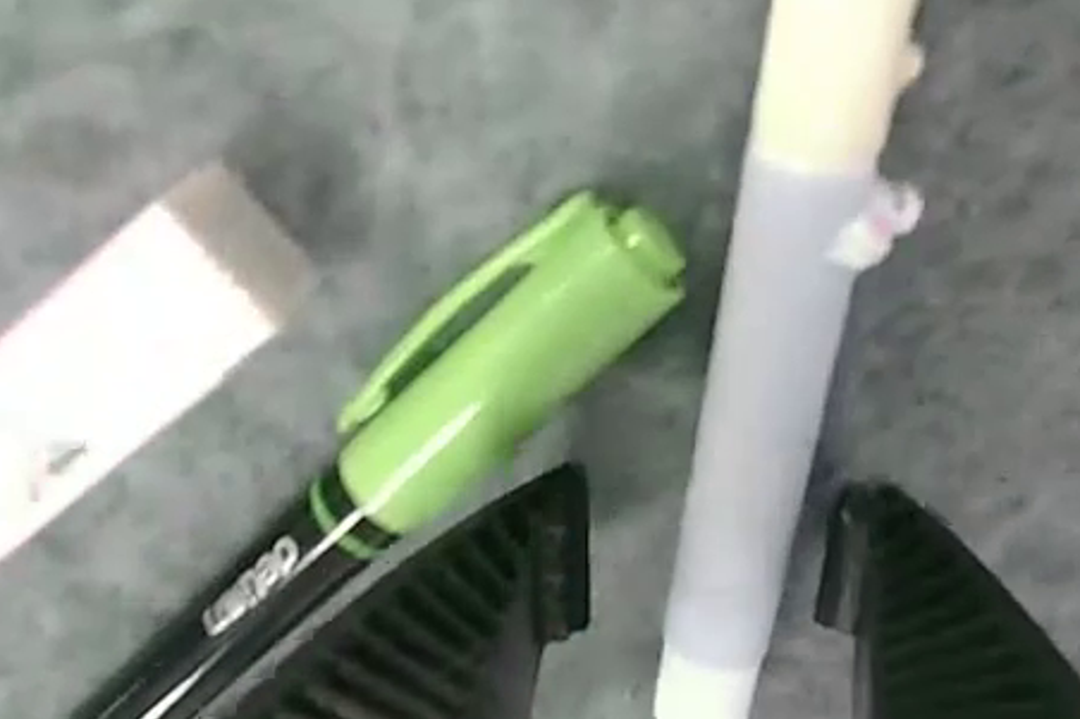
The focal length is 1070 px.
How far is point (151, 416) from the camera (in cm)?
10.3
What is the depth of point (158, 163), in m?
0.109
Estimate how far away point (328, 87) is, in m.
0.106
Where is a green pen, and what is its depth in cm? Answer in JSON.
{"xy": [553, 309], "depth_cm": 10.5}
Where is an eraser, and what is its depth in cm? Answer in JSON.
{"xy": [204, 275], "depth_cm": 9.7}
